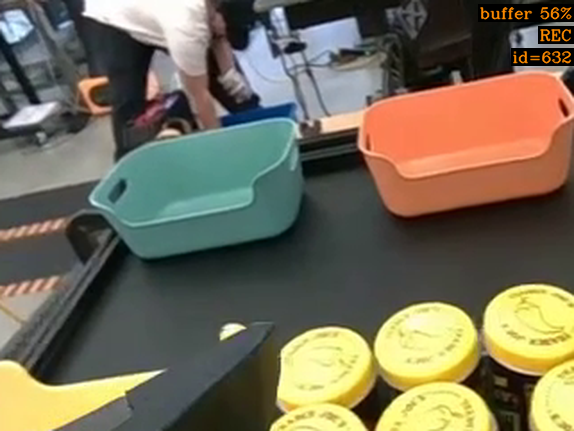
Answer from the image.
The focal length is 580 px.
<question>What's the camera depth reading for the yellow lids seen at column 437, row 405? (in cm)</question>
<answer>23.2 centimetres.</answer>
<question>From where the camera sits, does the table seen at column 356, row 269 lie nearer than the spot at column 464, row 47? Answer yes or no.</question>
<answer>Yes.</answer>
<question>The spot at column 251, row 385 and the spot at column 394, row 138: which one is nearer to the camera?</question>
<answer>The spot at column 251, row 385.</answer>
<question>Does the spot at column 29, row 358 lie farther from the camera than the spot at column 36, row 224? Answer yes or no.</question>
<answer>No.</answer>
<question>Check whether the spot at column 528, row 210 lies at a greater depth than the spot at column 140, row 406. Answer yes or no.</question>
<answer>Yes.</answer>
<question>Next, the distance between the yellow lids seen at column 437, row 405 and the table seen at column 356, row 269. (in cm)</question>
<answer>29.3 centimetres.</answer>
